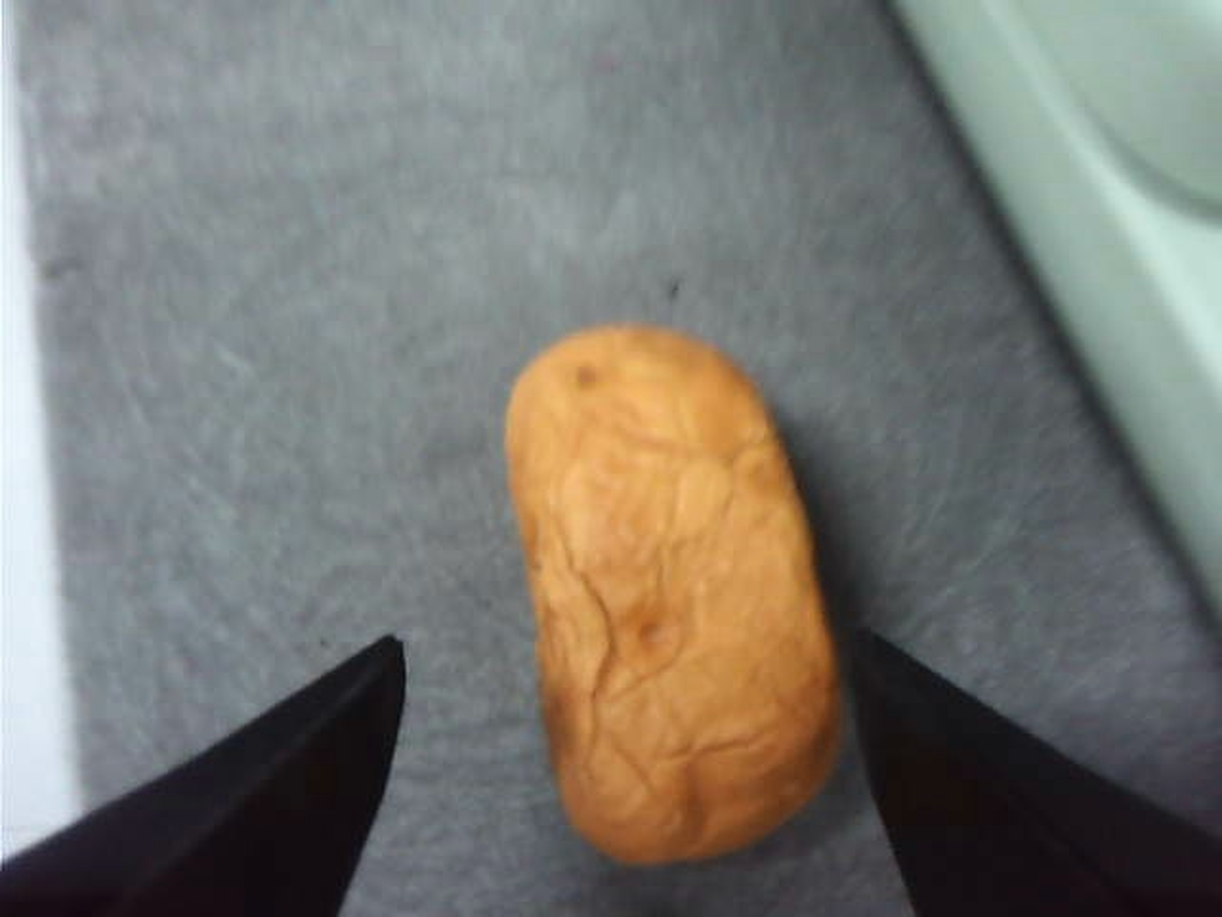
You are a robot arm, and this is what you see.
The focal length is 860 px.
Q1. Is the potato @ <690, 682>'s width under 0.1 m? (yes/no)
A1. Yes.

